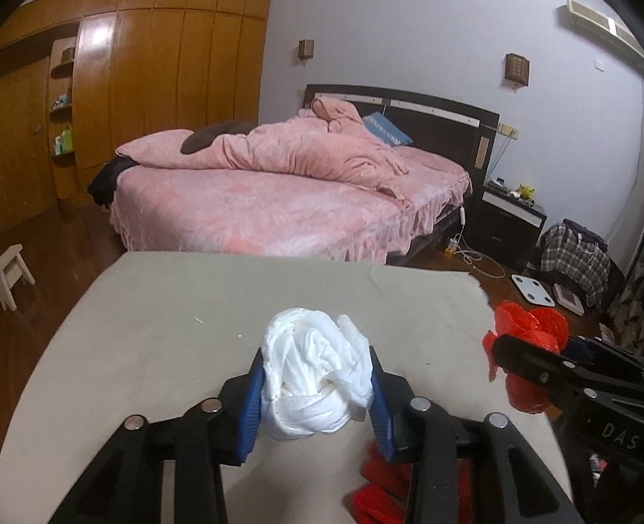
Query: Can you tell how far the pink bed @ (271, 196) is from the camera? (in centimetres) Just the number.
Result: 74.6
Query: Work out whether the white bag wad @ (315, 376) or the grey-covered bench @ (148, 319) is the more distant one.
Result: grey-covered bench
Query: Verify: the spot at (402, 244) has smaller depth from the camera than the spot at (476, 80). Yes or no?
Result: yes
Query: Say the depth of the spot at (319, 150). (in centimetres) Just the number.
Result: 90.2
Query: closer one? the spot at (230, 263) / the spot at (300, 252)
Result: spot at (230, 263)
Query: how much further is the spot at (180, 115) than the spot at (297, 502) from the cam
(in centimetres) Just the number.
Result: 220.6
Query: Can you measure the grey-covered bench @ (148, 319) to the white bag wad @ (315, 376)? (in centimetres) Just the number.
Result: 24.5
